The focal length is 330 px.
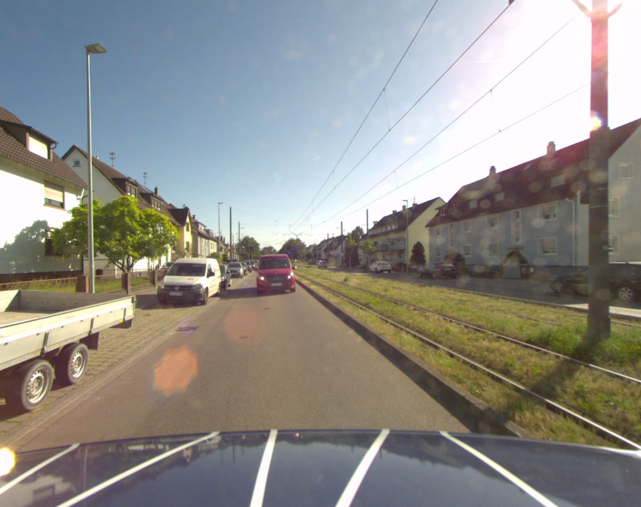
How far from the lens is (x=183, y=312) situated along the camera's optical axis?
1061 cm

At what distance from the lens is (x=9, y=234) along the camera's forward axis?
13.5 m

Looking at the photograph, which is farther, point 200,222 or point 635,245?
point 200,222

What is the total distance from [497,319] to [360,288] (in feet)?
31.7

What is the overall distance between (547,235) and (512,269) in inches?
233

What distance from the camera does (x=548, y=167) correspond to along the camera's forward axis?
34382 mm

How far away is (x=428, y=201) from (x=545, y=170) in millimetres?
27561

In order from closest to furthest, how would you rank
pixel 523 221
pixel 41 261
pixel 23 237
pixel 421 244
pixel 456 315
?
pixel 456 315 → pixel 23 237 → pixel 41 261 → pixel 523 221 → pixel 421 244

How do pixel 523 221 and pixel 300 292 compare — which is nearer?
pixel 300 292

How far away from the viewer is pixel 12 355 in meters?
2.70

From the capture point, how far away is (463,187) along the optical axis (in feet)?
165

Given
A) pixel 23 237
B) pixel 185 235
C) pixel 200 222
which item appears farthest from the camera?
pixel 200 222

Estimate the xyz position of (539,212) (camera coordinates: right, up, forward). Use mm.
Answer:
(17885, 3352, 30818)

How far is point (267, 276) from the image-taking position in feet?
51.1

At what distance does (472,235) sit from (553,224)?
10.6 m

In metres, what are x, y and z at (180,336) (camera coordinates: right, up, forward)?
(-3.39, -1.98, 7.41)

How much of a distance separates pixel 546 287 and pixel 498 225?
17.4 meters

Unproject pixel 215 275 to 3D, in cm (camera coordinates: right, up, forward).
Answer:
(-469, -96, 1388)

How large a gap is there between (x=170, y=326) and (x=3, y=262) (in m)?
11.5

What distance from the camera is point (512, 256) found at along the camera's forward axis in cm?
2922

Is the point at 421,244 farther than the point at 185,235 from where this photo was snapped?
Yes

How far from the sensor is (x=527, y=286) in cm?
2122

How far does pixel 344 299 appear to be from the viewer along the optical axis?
1373cm
